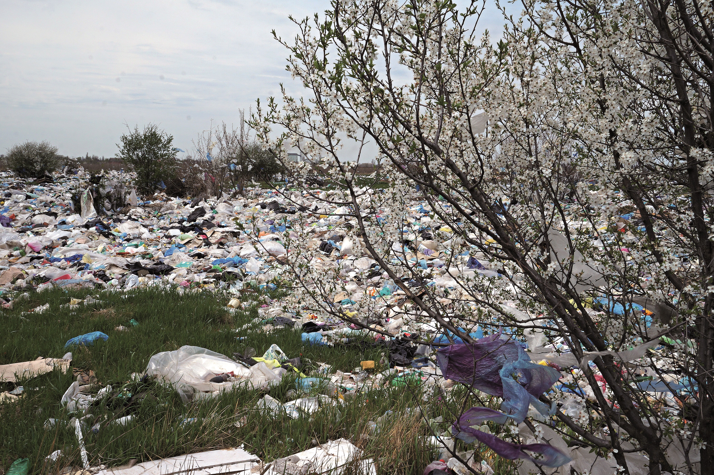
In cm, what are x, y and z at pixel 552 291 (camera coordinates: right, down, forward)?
(67, 18, 150)

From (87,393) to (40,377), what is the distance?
1.41 ft

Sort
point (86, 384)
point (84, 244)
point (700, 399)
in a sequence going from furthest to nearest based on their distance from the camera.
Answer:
point (84, 244) → point (86, 384) → point (700, 399)

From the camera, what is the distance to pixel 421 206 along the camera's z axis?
966 cm

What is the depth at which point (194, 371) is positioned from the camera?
9.34 ft

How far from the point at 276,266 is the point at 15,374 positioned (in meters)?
1.78

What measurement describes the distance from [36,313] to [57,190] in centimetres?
1070

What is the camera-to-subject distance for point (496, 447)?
1406mm

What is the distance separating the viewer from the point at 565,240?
1987 mm

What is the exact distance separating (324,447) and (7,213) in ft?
35.2

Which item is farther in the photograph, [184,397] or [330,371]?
[330,371]

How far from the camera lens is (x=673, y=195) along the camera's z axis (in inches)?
65.5

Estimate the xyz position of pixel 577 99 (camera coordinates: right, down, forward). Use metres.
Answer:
(1.07, -0.67, 2.13)

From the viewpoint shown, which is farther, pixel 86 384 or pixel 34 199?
pixel 34 199

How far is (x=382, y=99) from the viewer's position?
1637 millimetres

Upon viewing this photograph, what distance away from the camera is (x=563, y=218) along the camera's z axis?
159 cm

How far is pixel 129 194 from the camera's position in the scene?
36.6 feet

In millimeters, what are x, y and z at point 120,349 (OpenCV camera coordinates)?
(-1777, 837, 3275)

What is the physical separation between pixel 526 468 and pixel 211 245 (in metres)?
7.04

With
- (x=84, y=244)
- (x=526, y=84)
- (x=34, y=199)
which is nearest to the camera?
(x=526, y=84)

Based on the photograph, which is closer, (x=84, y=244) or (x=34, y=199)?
(x=84, y=244)

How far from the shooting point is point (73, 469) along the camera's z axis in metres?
1.79

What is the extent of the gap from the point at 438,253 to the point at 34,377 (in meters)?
5.17
